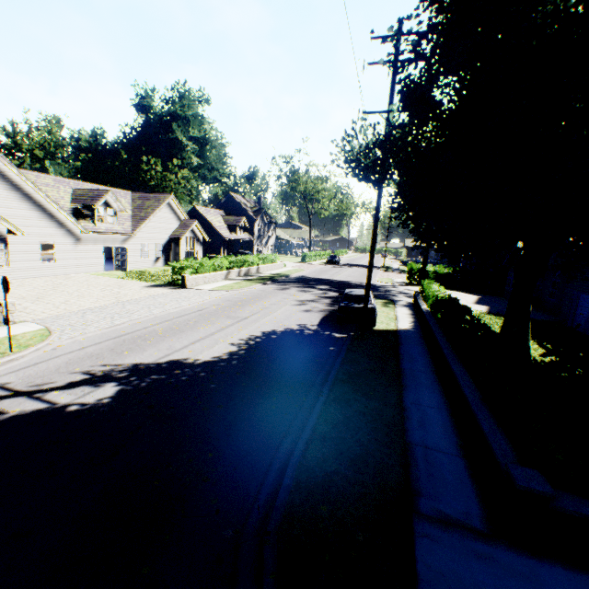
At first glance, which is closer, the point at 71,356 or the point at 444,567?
the point at 444,567

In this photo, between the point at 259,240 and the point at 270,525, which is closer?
the point at 270,525

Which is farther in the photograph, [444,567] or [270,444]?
[270,444]

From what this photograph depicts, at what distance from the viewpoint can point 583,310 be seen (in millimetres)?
17109

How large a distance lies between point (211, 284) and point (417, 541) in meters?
21.0

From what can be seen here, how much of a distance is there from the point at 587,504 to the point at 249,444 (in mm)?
5283

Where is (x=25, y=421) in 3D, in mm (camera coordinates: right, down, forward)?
(-5566, 2617, 6090)

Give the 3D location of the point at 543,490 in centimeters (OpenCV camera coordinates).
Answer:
(344, 271, 407)

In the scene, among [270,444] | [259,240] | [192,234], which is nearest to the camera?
[270,444]

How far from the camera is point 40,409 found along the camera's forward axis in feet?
21.3

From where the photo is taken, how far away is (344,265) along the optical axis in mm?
53688

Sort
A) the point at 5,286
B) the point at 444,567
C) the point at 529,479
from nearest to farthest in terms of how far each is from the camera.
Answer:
the point at 444,567 → the point at 529,479 → the point at 5,286

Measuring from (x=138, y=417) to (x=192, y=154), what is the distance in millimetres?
75053

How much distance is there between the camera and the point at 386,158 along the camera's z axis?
1013 centimetres

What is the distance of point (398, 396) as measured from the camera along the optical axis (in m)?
8.08

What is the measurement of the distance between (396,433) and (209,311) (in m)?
11.5

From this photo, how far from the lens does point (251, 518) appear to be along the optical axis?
4359 millimetres

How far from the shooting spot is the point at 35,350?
936cm

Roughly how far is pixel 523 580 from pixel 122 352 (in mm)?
10530

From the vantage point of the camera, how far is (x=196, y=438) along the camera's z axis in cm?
598

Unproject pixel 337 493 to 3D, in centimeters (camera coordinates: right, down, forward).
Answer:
(70, 325, 480)

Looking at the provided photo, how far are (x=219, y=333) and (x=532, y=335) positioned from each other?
15782mm

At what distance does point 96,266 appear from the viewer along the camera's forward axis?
82.4 ft
